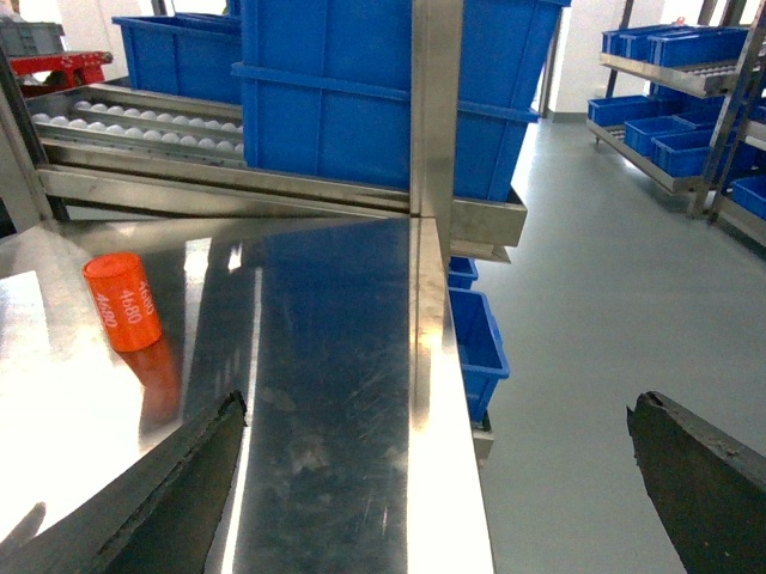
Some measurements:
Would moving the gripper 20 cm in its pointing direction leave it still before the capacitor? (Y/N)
Y

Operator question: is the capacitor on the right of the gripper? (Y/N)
N

